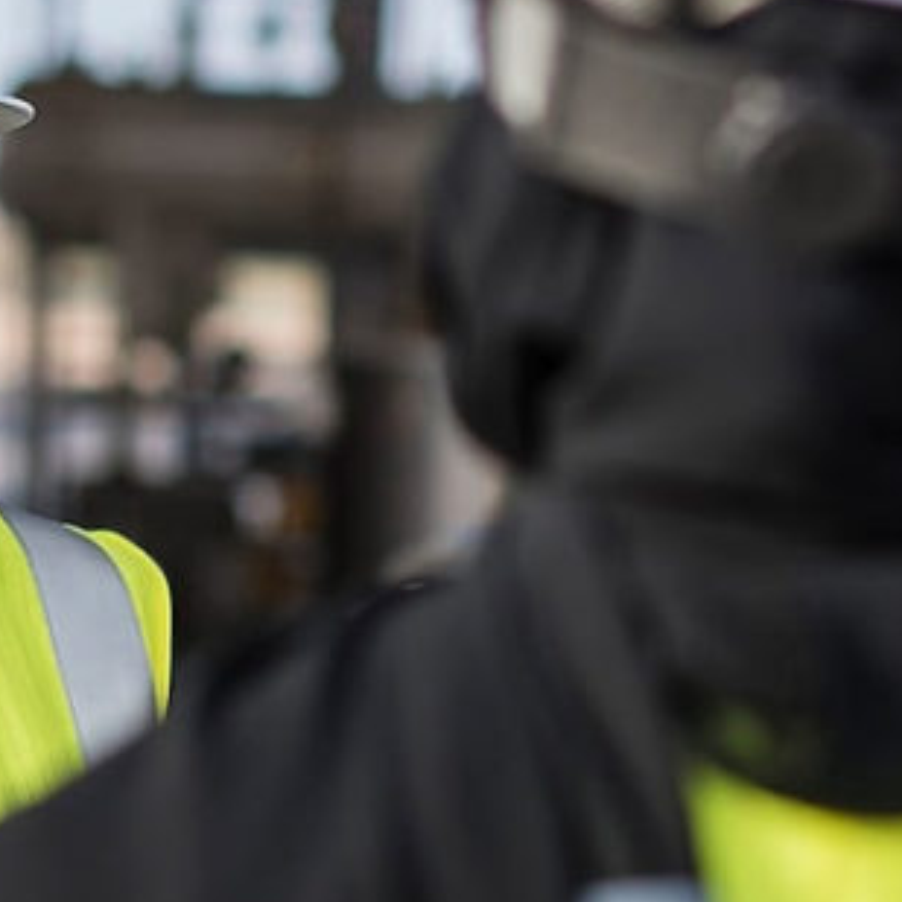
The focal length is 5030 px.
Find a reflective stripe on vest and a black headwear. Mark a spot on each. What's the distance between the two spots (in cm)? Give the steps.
Reflective stripe on vest: at (89, 631), depth ≈ 241.5 cm
Black headwear: at (777, 488), depth ≈ 150.3 cm
Offset across the image ≈ 33.2 cm
Depth offset = 241.5 - 150.3 = 91.2 cm
Straight-line distance = √(offset across the image² + depth offset²) = √(33.2² + 91.2²) = 97.1 cm
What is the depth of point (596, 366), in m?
1.51
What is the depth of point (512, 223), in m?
1.52
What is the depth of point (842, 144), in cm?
149.3
